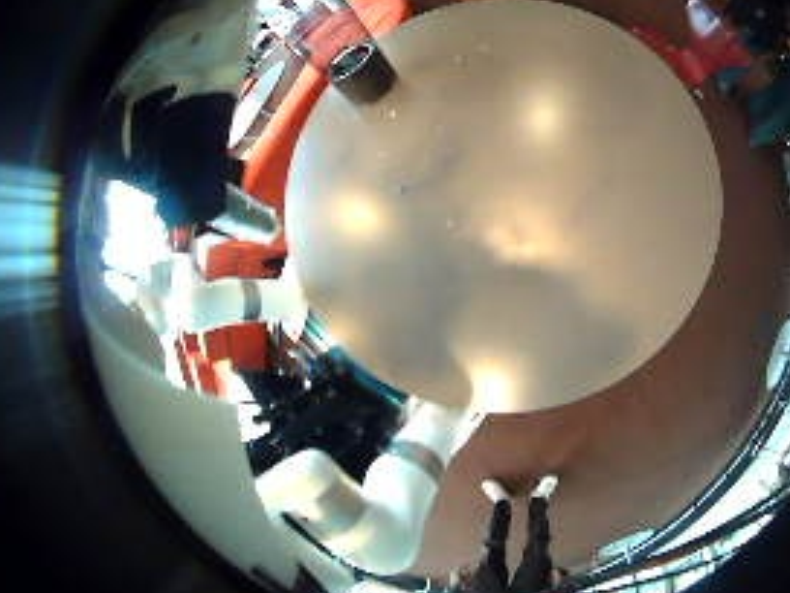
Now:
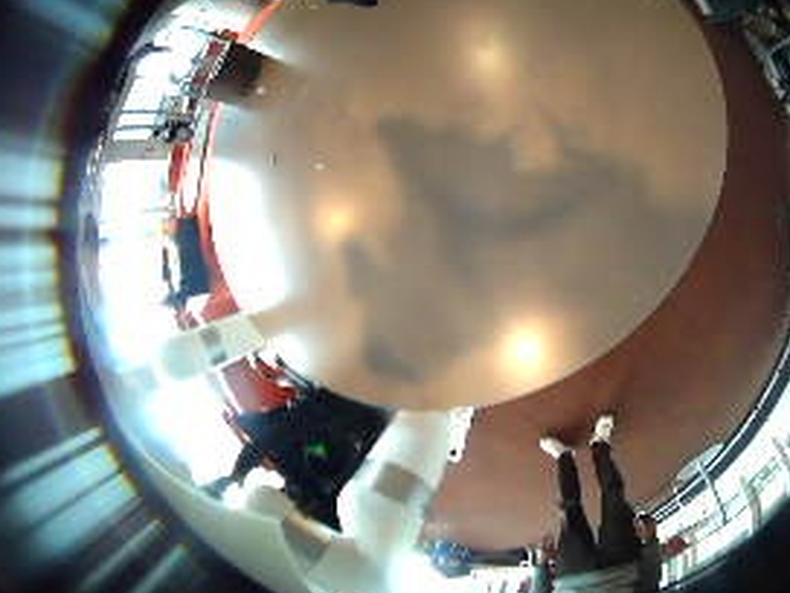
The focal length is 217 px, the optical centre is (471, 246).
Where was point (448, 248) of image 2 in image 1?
[526, 313]
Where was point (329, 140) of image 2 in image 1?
[464, 212]
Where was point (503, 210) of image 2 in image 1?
[563, 303]
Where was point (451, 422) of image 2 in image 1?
[460, 428]
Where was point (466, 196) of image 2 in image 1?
[546, 289]
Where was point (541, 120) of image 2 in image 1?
[598, 261]
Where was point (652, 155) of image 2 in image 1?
[647, 295]
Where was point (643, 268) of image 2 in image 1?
[622, 353]
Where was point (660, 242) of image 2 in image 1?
[636, 342]
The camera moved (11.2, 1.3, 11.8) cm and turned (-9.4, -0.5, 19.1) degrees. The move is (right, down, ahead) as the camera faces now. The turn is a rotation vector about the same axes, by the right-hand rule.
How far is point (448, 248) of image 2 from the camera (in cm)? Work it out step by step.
In image 1: (526, 313)
Lens distortion: small
Corrected for the turn = (526, 313) rotated by (9.4, 0.5, -19.1) degrees = (539, 255)
Disparity in x = 539 - 448 = 91 px
Pixels from centre = 539 - 471 = 68 px
Depth = (focal length × move right - pixels from centre × move ahead) / disparity = (217 × 11.2 - 68 × 11.8) / 91 = (2430.4 - 802.4) / 91 = 1628 / 91 = 17.9 cm
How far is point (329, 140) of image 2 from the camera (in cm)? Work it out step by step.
In image 1: (464, 212)
Lens distortion: too large to triangulate
Depth ≈ 18.3 cm
